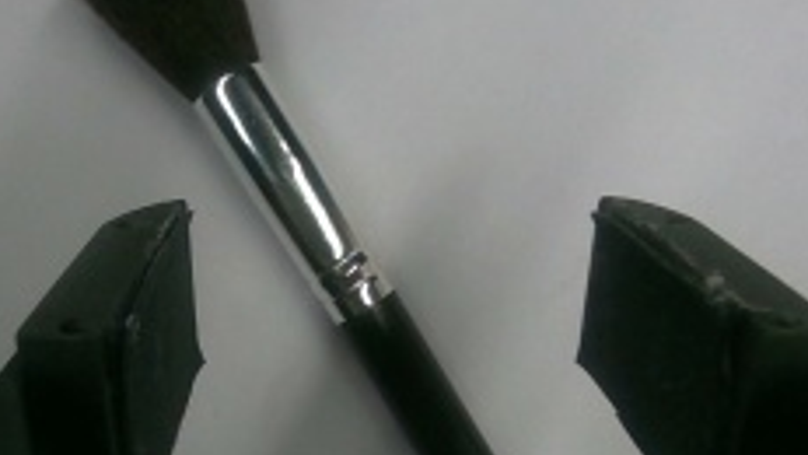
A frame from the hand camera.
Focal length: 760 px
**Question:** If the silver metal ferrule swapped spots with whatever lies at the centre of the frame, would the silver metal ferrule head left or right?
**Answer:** Right.

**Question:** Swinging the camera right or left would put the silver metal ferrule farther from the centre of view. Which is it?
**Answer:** Right.

